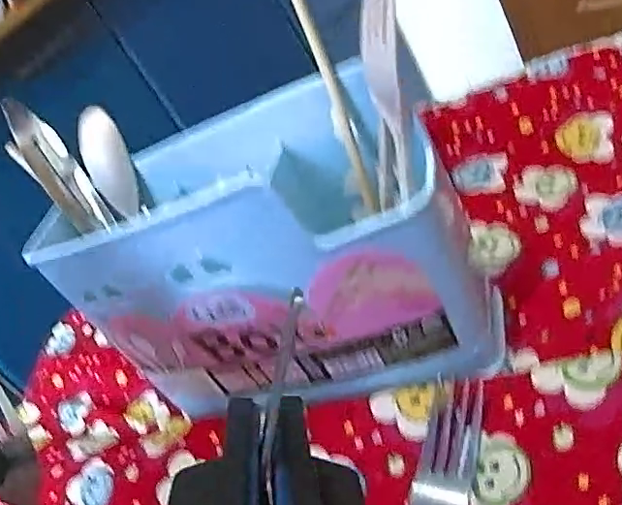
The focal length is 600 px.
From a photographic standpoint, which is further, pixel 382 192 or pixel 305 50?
pixel 305 50

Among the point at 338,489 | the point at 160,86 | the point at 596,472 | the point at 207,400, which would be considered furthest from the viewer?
the point at 160,86

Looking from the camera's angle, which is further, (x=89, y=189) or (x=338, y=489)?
(x=89, y=189)

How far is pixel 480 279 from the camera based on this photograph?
0.865ft

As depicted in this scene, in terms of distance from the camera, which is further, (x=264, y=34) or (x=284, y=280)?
(x=264, y=34)

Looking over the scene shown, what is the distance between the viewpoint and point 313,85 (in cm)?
24.5

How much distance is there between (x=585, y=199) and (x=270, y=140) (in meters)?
0.181

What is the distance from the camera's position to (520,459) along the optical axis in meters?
0.212

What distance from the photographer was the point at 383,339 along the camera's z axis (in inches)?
9.91

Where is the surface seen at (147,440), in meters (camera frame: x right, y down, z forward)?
(-0.094, 0.110, 0.325)

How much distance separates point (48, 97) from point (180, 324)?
0.601 m

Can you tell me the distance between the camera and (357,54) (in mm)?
1321

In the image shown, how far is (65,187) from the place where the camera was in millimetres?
294

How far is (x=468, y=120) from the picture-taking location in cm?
40.1

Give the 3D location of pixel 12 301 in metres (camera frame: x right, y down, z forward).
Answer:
(-0.378, 0.062, 0.686)

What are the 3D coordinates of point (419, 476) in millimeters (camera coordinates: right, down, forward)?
(46, 92, 233)

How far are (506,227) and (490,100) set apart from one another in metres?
0.118

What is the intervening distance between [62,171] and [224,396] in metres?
0.148

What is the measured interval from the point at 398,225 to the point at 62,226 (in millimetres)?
182

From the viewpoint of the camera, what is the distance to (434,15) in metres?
1.414

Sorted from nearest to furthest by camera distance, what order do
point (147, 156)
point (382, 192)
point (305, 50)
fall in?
point (382, 192), point (147, 156), point (305, 50)

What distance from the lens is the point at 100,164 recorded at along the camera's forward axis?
283 mm

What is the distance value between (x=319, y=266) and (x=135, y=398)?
0.718 feet
